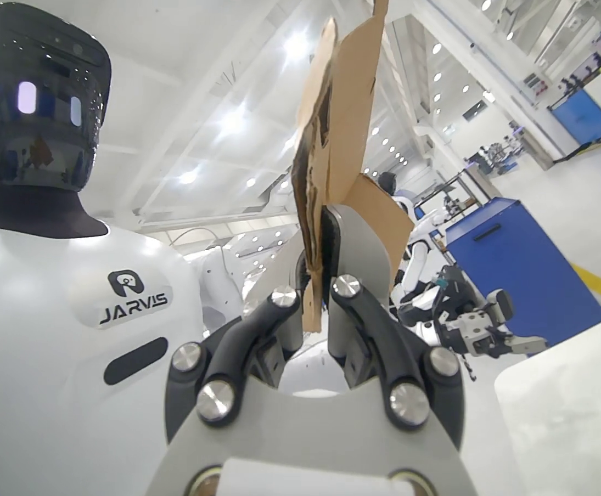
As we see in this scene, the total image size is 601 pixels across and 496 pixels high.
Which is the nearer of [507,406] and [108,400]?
[108,400]

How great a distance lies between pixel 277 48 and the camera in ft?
13.582

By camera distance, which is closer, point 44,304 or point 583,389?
point 44,304

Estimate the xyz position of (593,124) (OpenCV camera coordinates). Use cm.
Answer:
(447.2, -185.9, 351.2)

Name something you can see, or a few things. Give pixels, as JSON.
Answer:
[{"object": "brown carton", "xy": [337, 111]}]

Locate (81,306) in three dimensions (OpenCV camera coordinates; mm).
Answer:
(-191, 52, 234)

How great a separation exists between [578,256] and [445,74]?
5519 millimetres

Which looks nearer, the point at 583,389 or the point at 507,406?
the point at 583,389

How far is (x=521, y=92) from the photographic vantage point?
3.887 metres

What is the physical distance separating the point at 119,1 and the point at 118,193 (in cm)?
303.5

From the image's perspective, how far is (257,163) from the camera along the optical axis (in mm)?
6103

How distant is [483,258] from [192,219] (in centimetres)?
613.7

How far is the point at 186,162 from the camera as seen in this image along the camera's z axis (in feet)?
16.426

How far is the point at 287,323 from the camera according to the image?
0.085 m

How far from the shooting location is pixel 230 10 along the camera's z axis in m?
3.366

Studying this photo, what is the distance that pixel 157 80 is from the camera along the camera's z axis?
144.15 inches

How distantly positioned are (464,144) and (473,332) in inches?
268.65

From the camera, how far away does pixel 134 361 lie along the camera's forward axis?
10.64 inches
